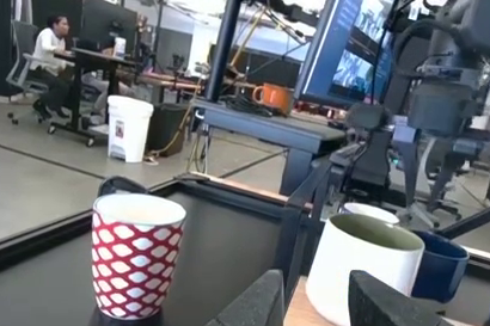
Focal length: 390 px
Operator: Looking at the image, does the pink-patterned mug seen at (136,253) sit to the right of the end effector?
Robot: no
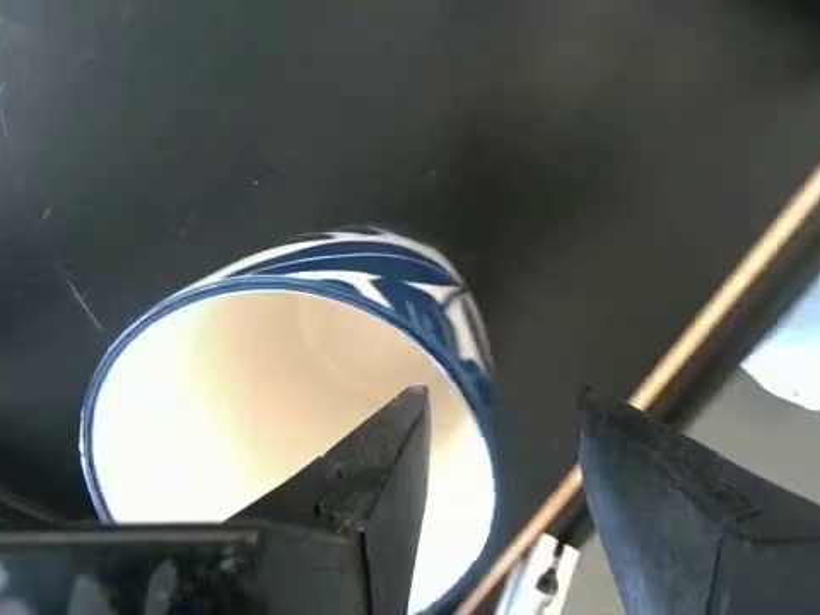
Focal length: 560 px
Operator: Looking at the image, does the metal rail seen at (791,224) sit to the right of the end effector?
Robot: yes
